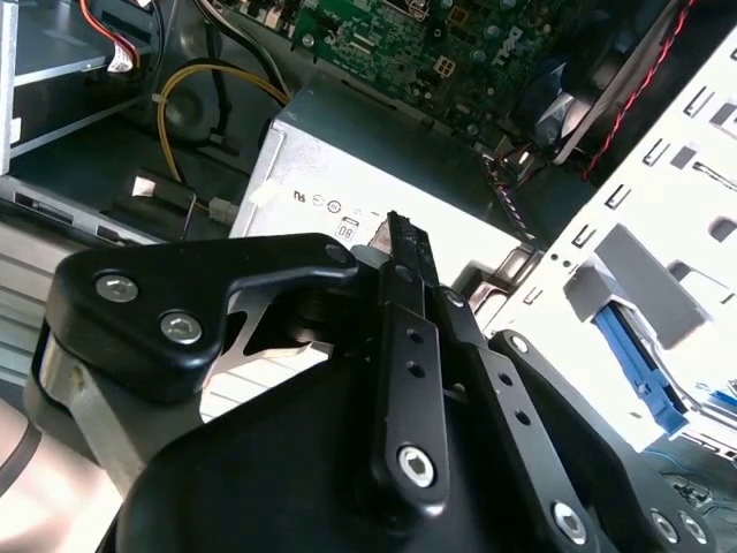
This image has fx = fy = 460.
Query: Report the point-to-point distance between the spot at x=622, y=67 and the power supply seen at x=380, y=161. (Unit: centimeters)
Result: Around 10.6 centimeters, point to point.
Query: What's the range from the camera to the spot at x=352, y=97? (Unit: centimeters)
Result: It's 31.1 centimeters away.
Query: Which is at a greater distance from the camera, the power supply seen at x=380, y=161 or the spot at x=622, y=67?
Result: Probably the power supply seen at x=380, y=161.
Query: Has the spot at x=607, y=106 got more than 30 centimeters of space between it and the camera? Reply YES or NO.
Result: NO
